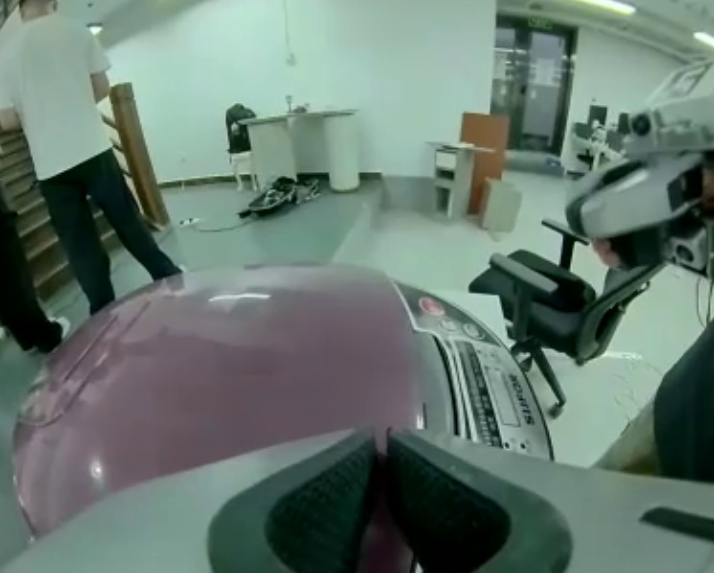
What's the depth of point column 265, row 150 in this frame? 2598 mm.
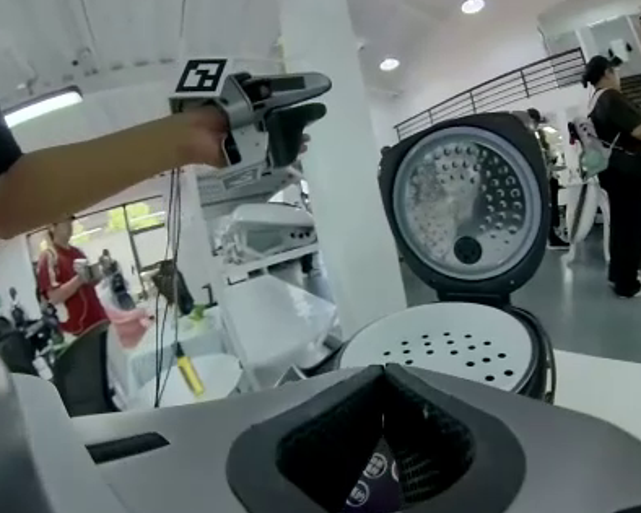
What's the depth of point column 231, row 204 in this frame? 1876 mm.
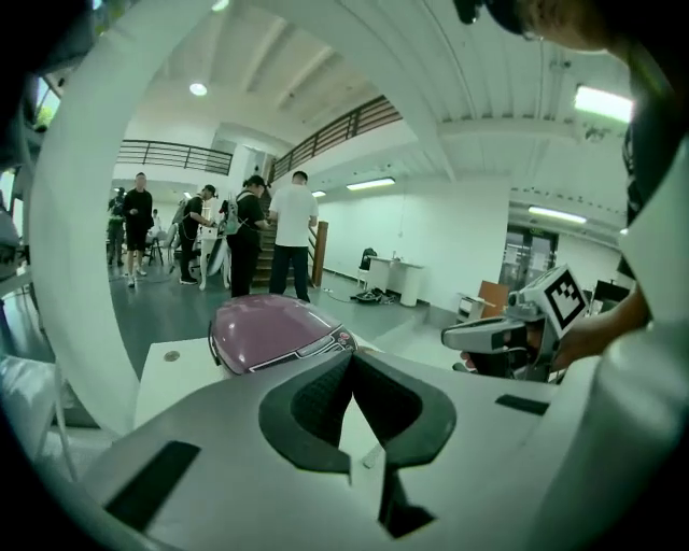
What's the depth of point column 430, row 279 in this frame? 2861 mm.
